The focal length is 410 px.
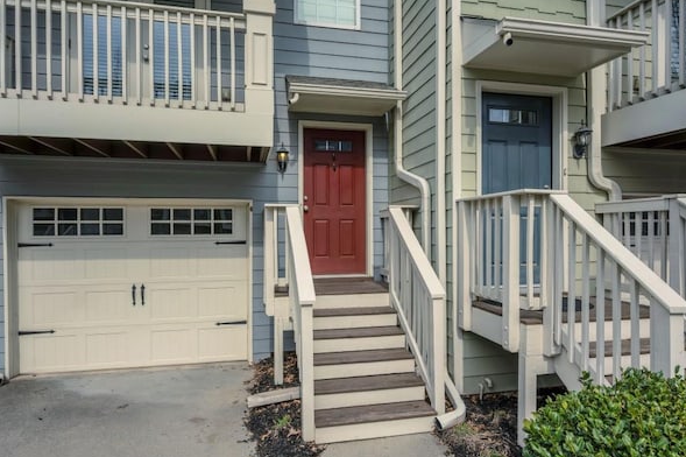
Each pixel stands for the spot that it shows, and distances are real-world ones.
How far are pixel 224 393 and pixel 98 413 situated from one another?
1056 millimetres

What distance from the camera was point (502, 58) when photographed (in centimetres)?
355

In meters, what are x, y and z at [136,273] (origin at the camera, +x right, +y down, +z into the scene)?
(-2.33, 0.51, 4.60)

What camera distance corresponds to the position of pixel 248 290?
481 centimetres

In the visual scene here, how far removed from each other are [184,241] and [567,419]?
4132 mm

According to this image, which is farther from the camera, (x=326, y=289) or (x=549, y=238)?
(x=326, y=289)

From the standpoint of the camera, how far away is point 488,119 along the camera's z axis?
12.7 ft

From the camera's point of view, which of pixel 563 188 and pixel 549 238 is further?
pixel 563 188

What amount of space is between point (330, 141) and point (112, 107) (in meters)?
2.40

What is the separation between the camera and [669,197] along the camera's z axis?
2.99 meters

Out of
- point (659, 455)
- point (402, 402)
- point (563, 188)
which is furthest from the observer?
point (563, 188)

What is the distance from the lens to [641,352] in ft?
8.76

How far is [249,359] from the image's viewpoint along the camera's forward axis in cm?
476

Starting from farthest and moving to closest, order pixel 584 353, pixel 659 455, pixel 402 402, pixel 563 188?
pixel 563 188 > pixel 402 402 > pixel 584 353 > pixel 659 455

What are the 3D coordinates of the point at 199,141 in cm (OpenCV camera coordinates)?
(-122, -74, 346)

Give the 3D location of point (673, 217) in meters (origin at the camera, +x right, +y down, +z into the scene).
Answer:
(2.35, -0.08, 2.97)

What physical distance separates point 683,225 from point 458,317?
5.70 feet

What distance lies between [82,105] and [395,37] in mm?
3316

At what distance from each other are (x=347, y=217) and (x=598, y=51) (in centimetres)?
290

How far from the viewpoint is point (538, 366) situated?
2.83 meters

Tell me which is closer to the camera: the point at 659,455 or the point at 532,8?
the point at 659,455

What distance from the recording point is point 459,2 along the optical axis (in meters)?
3.62

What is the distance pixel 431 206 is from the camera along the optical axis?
155 inches
